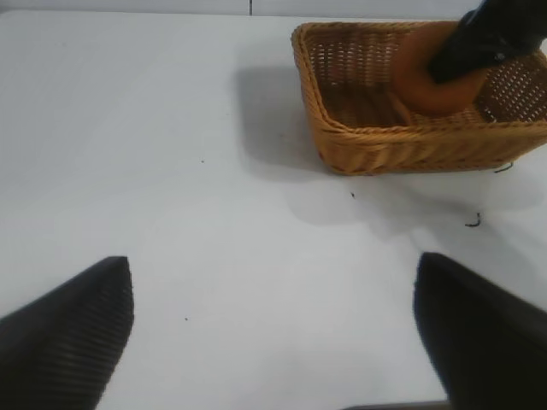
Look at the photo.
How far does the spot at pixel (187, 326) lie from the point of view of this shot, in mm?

360 millimetres.

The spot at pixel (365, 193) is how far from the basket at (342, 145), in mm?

77 millimetres.

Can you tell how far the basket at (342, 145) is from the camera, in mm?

406 millimetres.

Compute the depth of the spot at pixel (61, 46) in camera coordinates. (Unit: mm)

581 millimetres.

